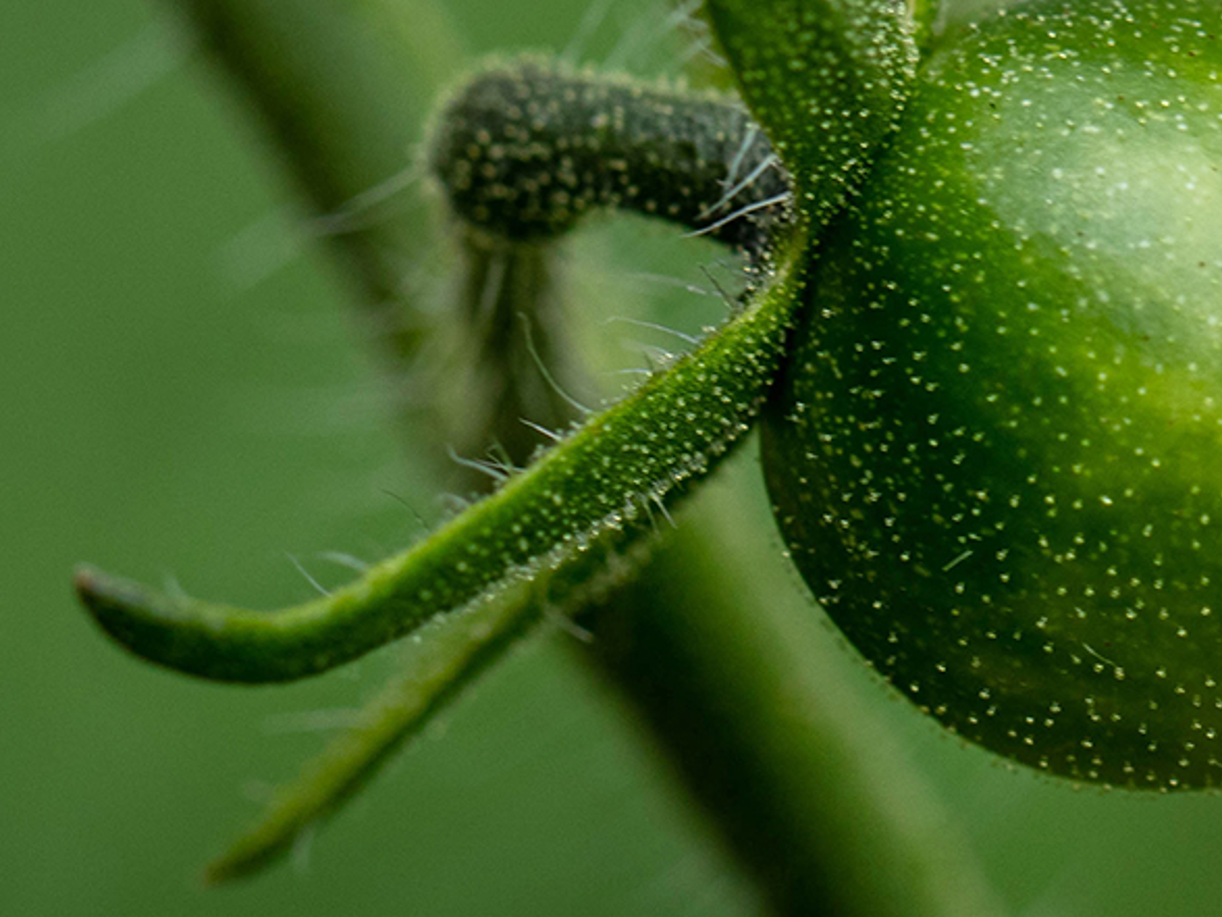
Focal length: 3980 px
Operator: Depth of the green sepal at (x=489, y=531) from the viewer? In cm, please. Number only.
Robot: 6.5
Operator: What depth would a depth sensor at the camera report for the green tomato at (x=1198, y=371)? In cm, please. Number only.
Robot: 6.7
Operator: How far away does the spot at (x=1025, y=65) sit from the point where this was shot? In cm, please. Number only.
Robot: 6.9
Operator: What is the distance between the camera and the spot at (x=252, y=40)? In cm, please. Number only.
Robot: 8.7
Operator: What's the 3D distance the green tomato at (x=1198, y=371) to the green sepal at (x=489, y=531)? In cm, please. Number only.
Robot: 1.2
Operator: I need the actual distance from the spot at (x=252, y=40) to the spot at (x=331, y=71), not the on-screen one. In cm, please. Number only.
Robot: 0.2
